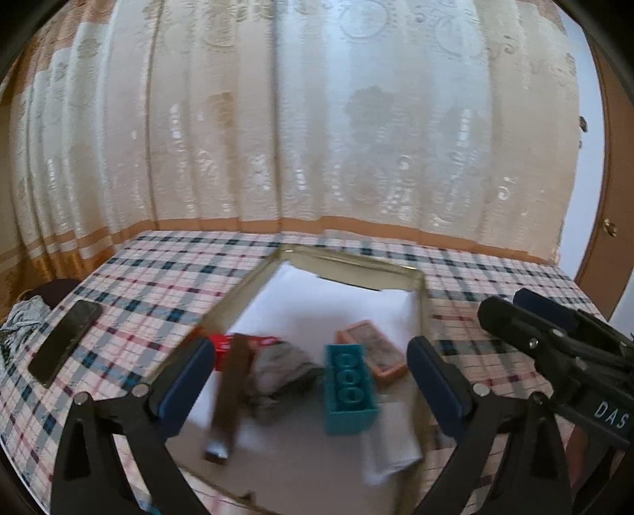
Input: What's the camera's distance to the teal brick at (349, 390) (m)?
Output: 0.152 meters.
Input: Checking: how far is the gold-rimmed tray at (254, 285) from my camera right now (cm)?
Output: It's about 28.1 centimeters away.
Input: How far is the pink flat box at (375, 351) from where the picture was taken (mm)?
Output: I'd estimate 211 millimeters.
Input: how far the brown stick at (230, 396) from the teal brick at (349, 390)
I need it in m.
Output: roughly 0.081 meters
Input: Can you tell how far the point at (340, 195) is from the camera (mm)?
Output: I'd say 456 millimeters.
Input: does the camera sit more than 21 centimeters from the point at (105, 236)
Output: yes
